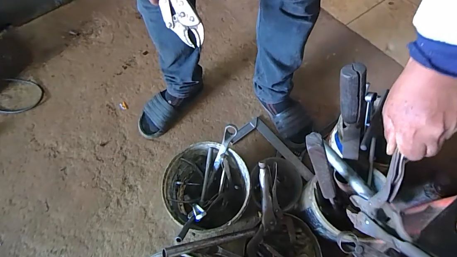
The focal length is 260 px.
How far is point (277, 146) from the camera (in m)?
0.766
